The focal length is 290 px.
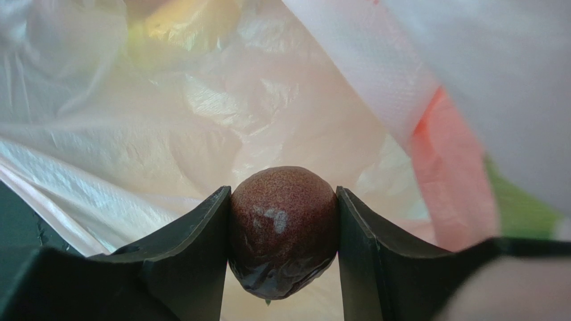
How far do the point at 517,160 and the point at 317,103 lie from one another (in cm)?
19.3

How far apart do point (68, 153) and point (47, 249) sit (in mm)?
343

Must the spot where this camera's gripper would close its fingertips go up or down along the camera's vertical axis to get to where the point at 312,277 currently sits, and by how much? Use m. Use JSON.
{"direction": "down", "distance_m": 0.033}

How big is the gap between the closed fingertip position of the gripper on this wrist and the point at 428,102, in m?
0.11

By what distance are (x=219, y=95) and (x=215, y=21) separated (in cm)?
7.8

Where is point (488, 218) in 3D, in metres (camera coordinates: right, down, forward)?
(0.123, 0.035, 0.170)

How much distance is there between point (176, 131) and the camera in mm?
318

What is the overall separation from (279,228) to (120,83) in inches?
11.63

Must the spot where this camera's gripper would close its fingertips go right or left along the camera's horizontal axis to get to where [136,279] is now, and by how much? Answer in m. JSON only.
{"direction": "left", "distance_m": 0.026}

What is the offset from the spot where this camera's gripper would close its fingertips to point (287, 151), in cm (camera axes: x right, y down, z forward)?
(0.7, -2.6, 17.2)

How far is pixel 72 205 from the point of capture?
0.30 metres

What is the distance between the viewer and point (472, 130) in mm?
171

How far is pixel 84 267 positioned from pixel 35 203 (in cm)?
35.0

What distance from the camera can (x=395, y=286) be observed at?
62mm

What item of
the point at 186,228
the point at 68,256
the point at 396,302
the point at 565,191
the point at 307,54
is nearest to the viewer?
the point at 68,256

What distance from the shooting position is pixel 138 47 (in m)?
0.31

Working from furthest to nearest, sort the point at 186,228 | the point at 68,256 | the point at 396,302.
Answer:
the point at 186,228
the point at 396,302
the point at 68,256

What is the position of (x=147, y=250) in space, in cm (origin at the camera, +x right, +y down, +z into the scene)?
(-3.3, 2.3, 7.1)

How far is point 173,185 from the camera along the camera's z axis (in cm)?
32.4

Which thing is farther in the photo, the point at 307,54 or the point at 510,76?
the point at 307,54

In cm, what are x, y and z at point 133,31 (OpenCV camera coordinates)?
(-16.1, -13.9, 31.0)

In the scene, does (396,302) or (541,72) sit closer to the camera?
(396,302)

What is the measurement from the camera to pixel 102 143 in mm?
314

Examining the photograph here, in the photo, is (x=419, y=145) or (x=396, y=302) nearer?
(x=396, y=302)

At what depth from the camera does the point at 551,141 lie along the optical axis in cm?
16.0

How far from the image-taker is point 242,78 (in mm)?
315

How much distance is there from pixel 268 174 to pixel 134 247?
6.5cm
